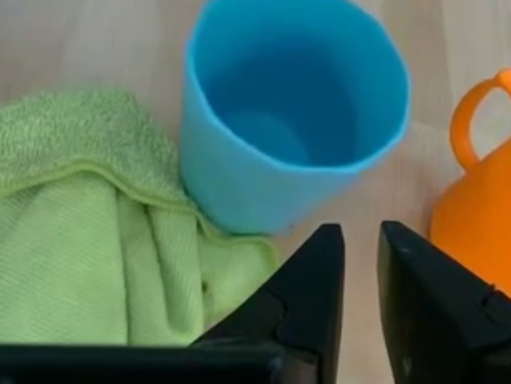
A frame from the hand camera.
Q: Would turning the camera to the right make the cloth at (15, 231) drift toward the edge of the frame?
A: yes
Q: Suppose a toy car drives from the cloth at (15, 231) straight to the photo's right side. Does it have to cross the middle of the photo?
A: yes
